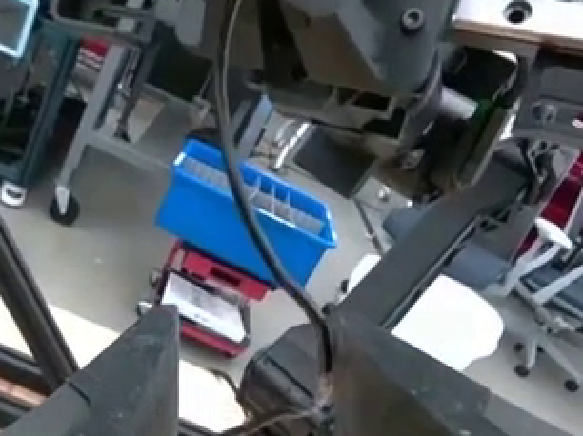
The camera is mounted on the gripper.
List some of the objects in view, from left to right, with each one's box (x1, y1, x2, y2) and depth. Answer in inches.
- blue plastic bin: [156, 141, 337, 286], 75.8 in
- white chair: [347, 255, 505, 371], 63.1 in

